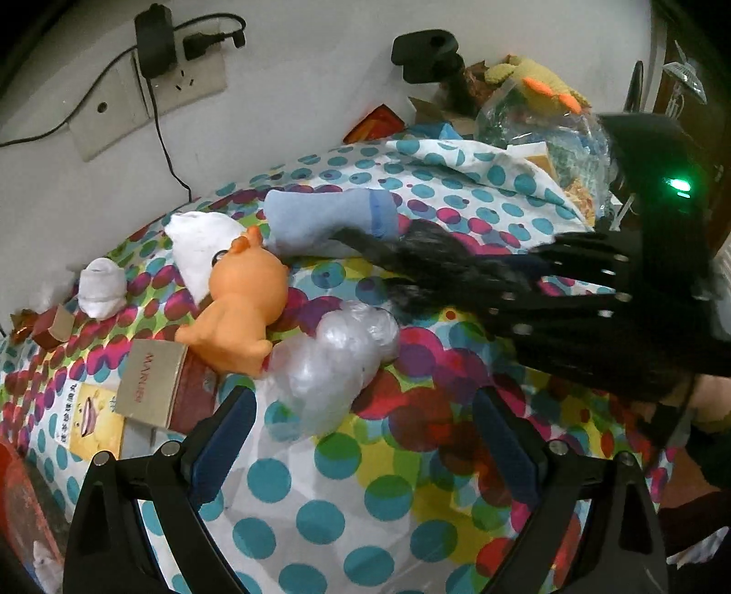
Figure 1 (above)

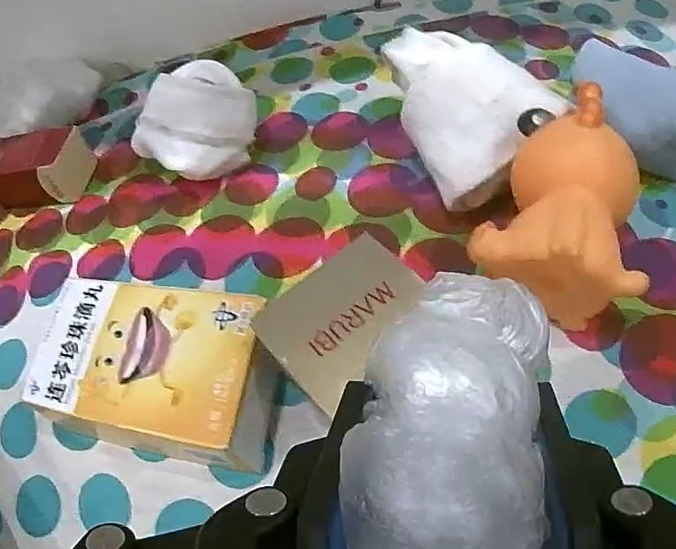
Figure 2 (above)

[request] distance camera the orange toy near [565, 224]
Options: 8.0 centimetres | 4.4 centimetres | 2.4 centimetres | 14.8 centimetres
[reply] 14.8 centimetres
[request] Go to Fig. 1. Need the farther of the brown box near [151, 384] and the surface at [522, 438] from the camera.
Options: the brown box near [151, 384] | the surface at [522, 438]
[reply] the brown box near [151, 384]
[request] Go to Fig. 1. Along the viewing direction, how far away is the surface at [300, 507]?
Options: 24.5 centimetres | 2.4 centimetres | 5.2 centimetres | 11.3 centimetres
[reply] 11.3 centimetres
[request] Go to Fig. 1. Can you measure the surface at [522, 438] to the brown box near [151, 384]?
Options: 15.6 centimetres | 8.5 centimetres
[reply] 15.6 centimetres
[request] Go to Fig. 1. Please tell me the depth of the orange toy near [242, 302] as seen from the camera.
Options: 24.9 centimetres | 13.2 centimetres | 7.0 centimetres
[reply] 13.2 centimetres
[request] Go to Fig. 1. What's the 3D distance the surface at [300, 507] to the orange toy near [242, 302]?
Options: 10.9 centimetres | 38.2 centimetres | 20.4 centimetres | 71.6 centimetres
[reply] 10.9 centimetres
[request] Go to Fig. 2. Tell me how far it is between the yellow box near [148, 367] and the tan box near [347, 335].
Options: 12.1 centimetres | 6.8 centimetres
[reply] 6.8 centimetres
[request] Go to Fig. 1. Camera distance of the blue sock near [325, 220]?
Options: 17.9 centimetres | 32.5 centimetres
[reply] 17.9 centimetres
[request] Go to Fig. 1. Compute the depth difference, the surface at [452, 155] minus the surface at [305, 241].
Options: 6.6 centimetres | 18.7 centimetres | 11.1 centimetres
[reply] 6.6 centimetres
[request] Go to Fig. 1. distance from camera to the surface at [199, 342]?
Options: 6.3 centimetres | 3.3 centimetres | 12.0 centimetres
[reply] 12.0 centimetres
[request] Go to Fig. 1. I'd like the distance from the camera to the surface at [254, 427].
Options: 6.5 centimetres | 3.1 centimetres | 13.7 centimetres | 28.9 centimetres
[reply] 13.7 centimetres
